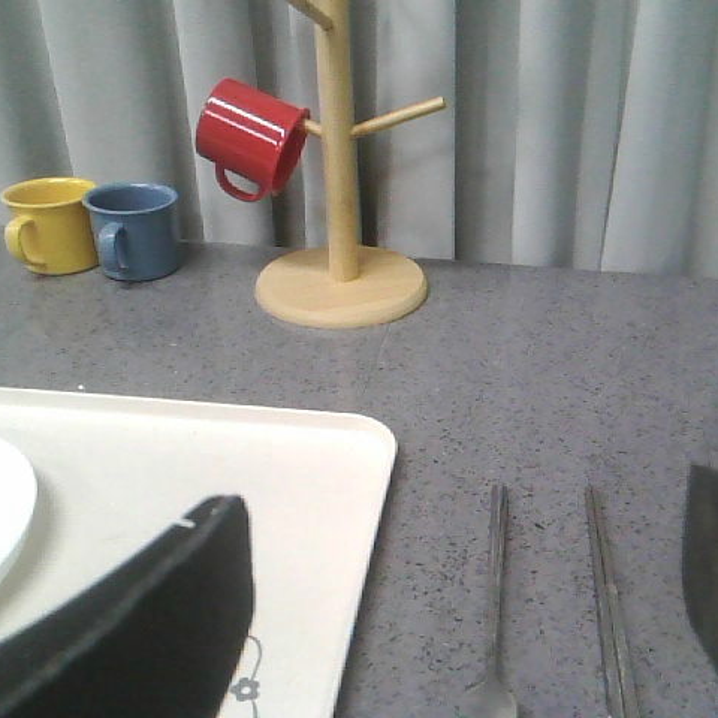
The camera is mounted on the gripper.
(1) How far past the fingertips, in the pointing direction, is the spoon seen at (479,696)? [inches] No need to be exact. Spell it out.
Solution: Six inches
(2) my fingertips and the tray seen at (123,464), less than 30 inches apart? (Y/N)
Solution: Y
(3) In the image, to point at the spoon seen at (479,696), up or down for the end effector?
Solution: Down
